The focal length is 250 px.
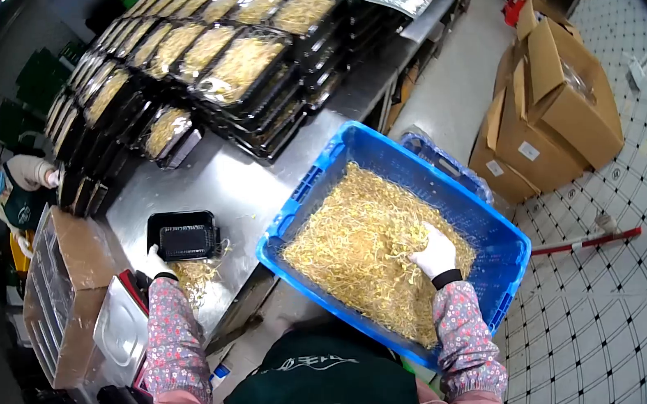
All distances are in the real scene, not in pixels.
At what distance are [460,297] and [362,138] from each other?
0.428 m

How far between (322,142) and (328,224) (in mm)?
223

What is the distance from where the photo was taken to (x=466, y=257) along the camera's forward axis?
0.736 m

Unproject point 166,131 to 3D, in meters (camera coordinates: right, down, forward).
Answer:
(-0.438, -0.202, 0.592)

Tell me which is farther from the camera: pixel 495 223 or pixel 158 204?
pixel 158 204

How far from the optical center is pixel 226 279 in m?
0.599

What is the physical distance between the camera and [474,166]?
1399 mm

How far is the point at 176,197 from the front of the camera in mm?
671

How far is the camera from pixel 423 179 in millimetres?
595

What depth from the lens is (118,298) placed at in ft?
1.615

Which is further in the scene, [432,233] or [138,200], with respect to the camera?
[138,200]

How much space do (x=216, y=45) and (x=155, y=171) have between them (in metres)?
0.503

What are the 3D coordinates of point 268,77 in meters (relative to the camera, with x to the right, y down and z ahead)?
(-0.101, -0.234, 0.424)

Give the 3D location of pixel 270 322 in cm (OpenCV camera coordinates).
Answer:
(-30.6, 70.3, 132.9)

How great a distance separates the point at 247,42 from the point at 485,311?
80.6 cm

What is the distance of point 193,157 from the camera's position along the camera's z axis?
70.4 cm

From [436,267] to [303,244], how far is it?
336mm

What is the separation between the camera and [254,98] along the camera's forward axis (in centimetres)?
42.5

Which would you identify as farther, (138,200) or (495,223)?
(138,200)

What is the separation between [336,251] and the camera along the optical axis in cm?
62.6

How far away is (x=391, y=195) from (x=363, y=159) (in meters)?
0.134
